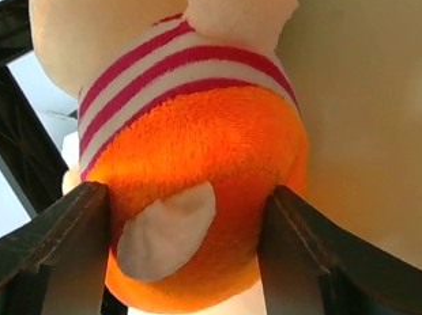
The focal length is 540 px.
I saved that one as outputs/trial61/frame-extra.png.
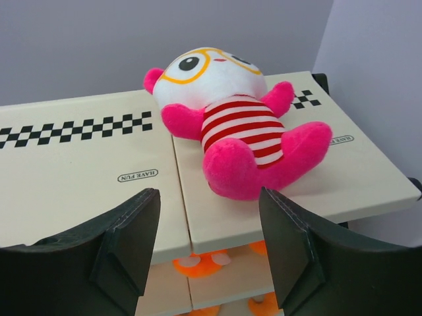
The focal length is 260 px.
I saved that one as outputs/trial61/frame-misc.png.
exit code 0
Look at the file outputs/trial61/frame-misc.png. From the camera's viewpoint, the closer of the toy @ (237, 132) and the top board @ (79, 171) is the toy.
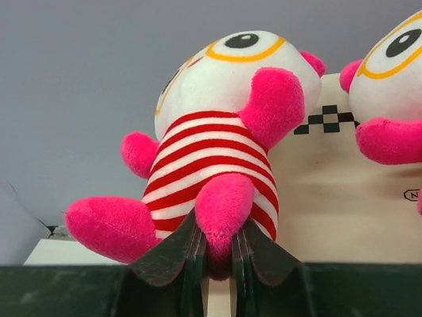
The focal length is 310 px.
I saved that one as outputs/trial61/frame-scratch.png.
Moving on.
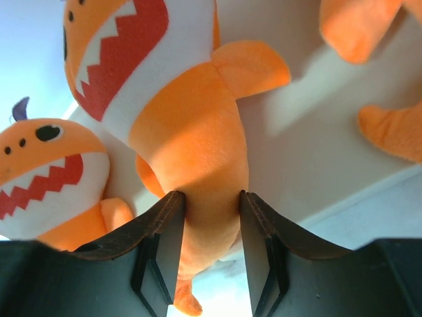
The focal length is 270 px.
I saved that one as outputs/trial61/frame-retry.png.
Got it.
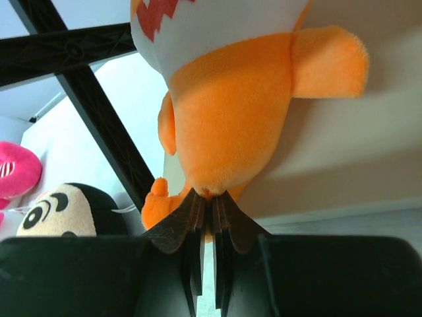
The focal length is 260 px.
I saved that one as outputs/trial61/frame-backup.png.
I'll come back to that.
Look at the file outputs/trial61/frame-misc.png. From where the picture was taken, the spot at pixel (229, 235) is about 223 mm away.
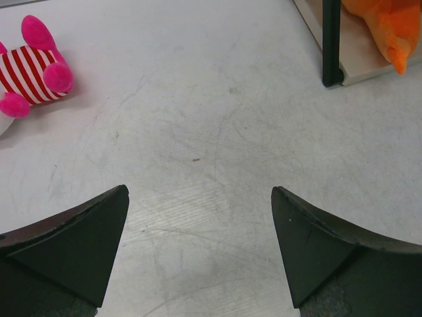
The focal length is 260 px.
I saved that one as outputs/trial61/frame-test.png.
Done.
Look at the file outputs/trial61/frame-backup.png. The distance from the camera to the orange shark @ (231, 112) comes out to 123 mm.
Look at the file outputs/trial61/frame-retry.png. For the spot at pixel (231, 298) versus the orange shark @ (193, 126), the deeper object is the spot at pixel (231, 298).
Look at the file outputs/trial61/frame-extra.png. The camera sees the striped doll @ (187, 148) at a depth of 126 mm.
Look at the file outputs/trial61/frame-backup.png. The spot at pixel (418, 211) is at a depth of 126 mm.
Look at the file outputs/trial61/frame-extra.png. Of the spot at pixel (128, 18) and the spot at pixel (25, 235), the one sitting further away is the spot at pixel (128, 18).
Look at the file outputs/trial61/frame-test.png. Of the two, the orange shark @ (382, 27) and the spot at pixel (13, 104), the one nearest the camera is the spot at pixel (13, 104).
